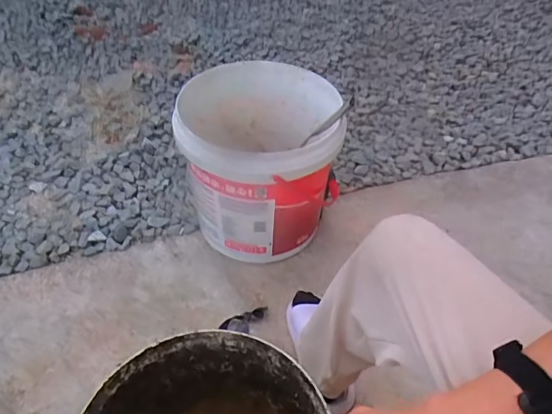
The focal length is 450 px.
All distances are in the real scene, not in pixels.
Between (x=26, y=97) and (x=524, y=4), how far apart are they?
2.080 meters

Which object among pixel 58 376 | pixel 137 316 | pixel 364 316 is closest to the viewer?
pixel 364 316

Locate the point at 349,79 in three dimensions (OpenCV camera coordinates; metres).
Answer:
(0.244, -0.423, 1.505)

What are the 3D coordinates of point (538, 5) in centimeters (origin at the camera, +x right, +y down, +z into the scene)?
(119.8, -91.9, 206.3)

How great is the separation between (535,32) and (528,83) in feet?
1.466

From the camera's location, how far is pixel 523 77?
1623 millimetres

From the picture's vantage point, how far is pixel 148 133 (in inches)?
49.11

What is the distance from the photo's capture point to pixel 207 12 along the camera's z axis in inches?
68.42

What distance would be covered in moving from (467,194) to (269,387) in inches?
31.28

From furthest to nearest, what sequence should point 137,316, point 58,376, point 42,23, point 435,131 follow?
1. point 42,23
2. point 435,131
3. point 137,316
4. point 58,376

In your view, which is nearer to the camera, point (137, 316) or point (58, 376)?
point (58, 376)

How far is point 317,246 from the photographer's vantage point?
99.8cm

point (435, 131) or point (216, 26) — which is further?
point (216, 26)

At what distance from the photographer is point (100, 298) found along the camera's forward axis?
893 mm

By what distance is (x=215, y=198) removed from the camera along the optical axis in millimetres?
859

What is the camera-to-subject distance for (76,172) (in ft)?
3.709

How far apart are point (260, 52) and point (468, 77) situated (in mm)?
742

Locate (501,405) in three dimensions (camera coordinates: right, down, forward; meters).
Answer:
(0.149, 0.132, 0.300)

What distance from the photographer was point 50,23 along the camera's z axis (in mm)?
1574

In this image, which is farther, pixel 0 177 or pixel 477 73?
pixel 477 73

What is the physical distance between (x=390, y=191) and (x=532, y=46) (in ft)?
3.816

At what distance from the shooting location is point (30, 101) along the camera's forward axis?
1.294 meters

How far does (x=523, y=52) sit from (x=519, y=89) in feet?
0.986
